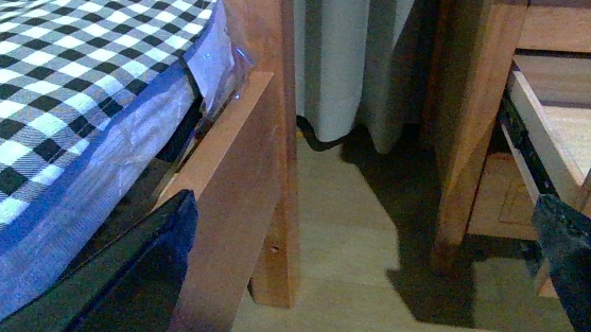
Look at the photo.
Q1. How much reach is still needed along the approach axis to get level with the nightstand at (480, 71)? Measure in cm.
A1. 35.4 centimetres

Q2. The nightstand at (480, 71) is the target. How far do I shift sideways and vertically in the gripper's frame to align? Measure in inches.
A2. right 6.4 inches, down 4.7 inches

